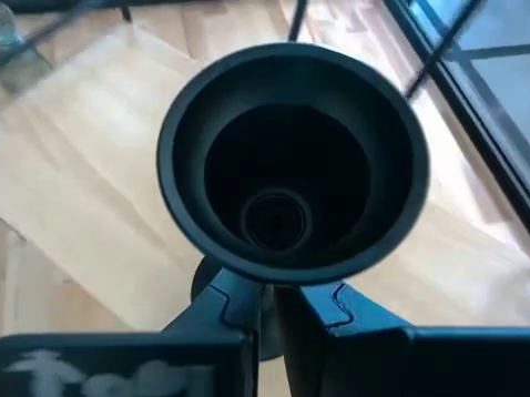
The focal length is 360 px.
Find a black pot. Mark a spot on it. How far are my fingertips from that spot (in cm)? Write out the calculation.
Where the fingertips would meet: pixel (272, 257), depth: about 10.9 cm
Black pot: pixel (295, 159), depth: about 10.2 cm
Forward = object depth - fingertip depth = 10.2 - 10.9 = -0.7 cm
Right of the fingertips: about 0.6 cm
Down from the fingertips: about -2.9 cm
Distance = sqrt(forward^2 + right^2 + down^2) = sqrt((-0.7)^2 + 0.6^2 + (-2.9)^2) = 3.0 cm
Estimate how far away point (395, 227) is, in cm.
6.4
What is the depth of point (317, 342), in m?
0.07
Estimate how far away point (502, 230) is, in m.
0.42
